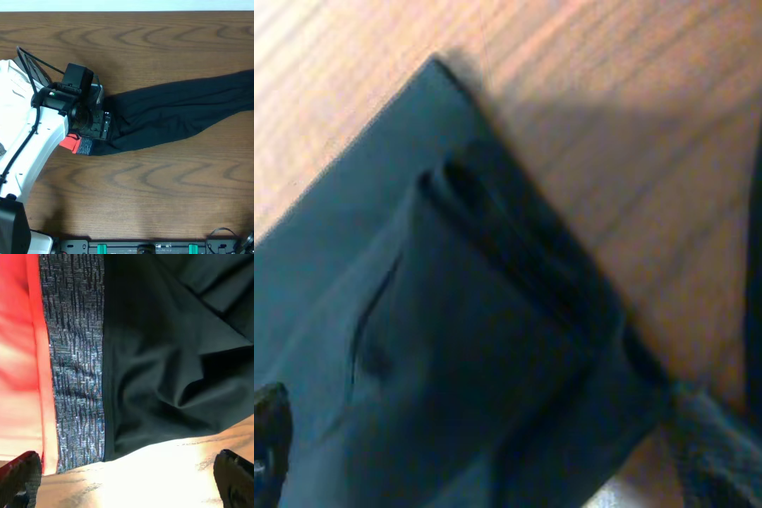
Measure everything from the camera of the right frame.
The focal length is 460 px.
Getting the fingertips onto the folded leg cuff @ (450, 311) requires moving 0.7 cm left, 0.4 cm up and 3.7 cm forward.
